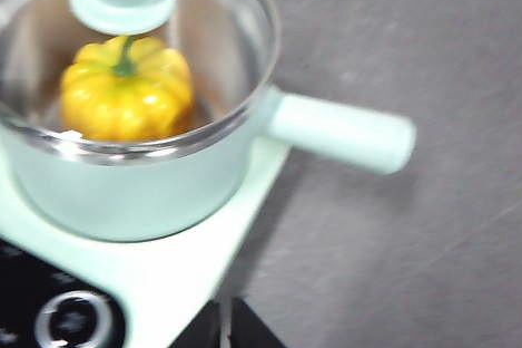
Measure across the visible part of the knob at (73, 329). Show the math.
True size ≈ 3.7 cm
Edges: (36, 329), (112, 329)
Size in pixels = 112 − 36 = 76 px
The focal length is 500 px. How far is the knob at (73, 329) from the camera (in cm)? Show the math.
Distance = focal length × true size / size in pixels = 500 × 3.7 / 76 = 24.3 cm
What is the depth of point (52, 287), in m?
0.27
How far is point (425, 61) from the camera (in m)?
0.48
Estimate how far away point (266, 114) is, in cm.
27.2
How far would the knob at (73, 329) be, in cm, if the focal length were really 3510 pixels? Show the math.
Distance = focal length × true size / size in pixels = 3510 × 3.7 / 76 = 170.9 cm
